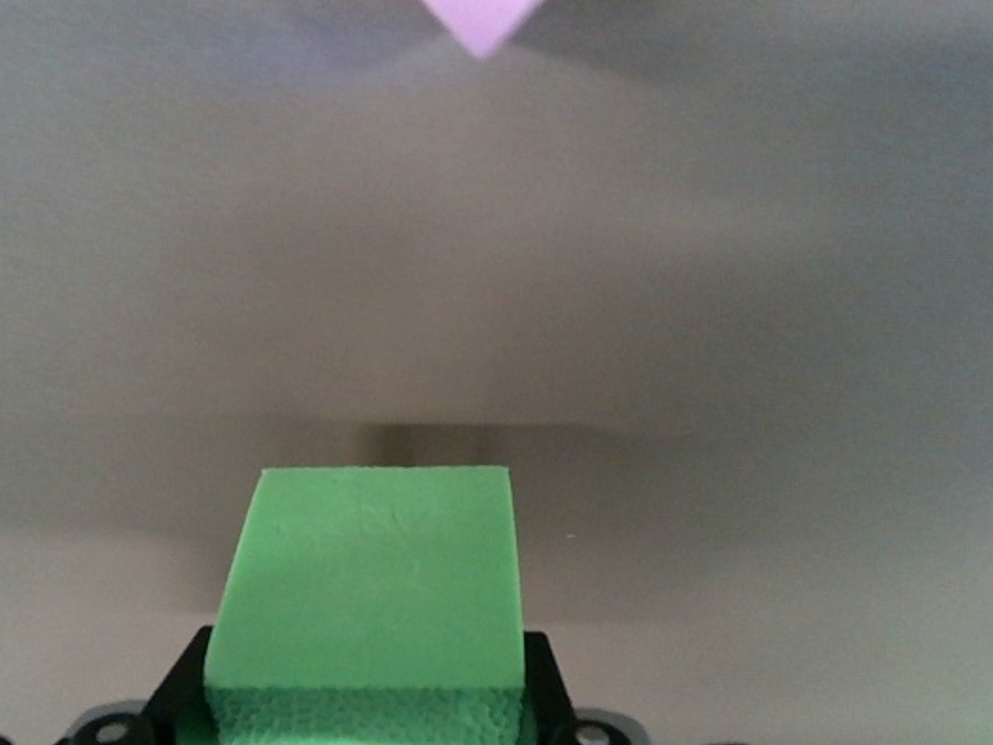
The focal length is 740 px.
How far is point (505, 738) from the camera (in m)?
0.14
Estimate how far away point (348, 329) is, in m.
0.19
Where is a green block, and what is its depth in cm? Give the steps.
Position in the image: (367, 670)
Edge pixels: (209, 652), (522, 652)
Apparent size = 522 - 209 = 313 px
Actual size ~ 5.9 cm
Distance from the camera = focal length * actual size / apparent size = 740 * 5.9 / 313 = 13.9 cm
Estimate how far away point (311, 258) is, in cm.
17.7
